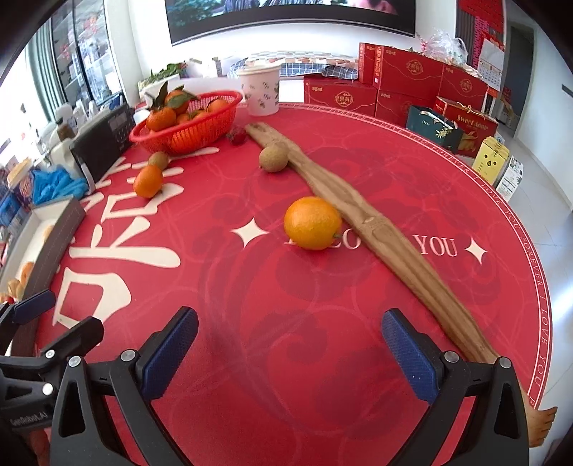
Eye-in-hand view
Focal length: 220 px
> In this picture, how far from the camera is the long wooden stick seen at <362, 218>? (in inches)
Around 6.1 in
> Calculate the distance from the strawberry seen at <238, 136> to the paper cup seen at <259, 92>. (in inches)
Around 4.2 in
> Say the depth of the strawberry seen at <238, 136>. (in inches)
Around 9.6 in
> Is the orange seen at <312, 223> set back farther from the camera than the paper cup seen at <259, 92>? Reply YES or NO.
NO
